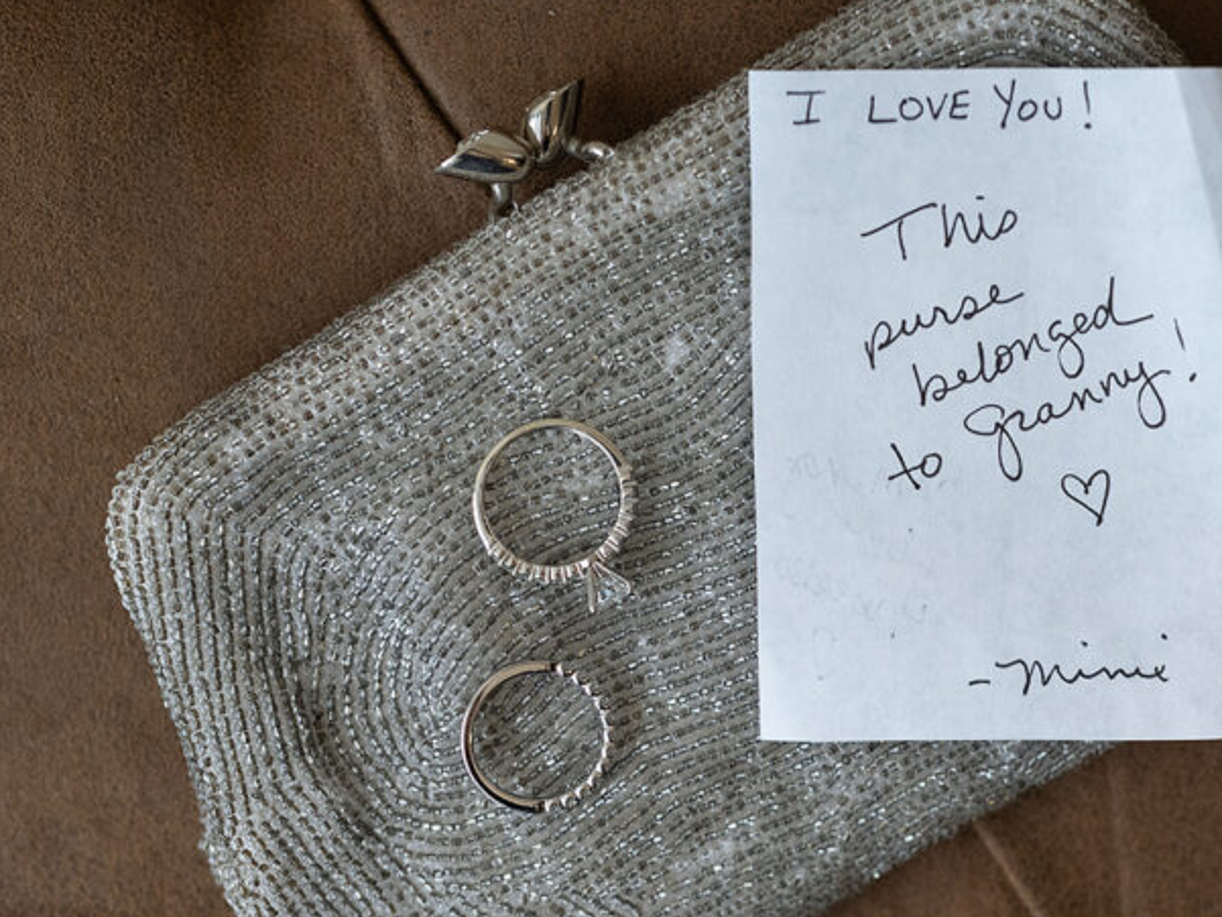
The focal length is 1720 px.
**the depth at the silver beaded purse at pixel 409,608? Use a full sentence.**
The range from the camera to the silver beaded purse at pixel 409,608 is 8.9 in.

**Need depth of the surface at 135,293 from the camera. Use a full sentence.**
Looking through the camera, the surface at 135,293 is about 9.6 in away.

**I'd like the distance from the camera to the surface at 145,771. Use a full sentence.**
The camera is separated from the surface at 145,771 by 9.7 in.

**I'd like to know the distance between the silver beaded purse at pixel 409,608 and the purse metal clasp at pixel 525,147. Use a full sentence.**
The silver beaded purse at pixel 409,608 and the purse metal clasp at pixel 525,147 sit about 2.5 in from each other.

